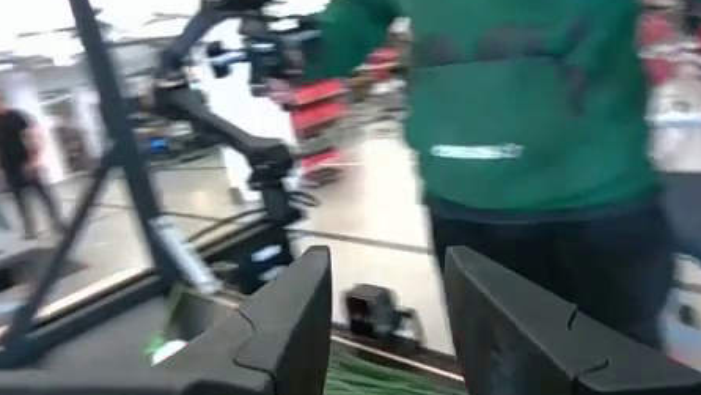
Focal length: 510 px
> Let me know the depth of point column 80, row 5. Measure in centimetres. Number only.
68.3
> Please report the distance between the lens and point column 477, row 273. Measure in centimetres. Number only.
9.2
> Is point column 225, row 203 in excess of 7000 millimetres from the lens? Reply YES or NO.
NO
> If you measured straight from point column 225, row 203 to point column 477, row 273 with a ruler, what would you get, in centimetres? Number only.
486.2
